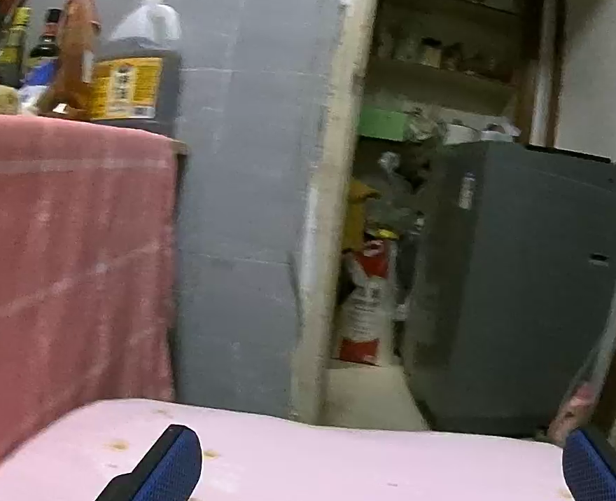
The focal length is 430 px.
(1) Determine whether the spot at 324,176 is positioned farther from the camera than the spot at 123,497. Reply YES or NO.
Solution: YES
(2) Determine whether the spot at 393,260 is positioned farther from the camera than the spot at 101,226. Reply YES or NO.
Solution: YES
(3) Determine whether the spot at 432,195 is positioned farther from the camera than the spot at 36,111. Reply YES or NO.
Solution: YES
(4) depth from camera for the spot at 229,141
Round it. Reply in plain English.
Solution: It's about 65 cm away.
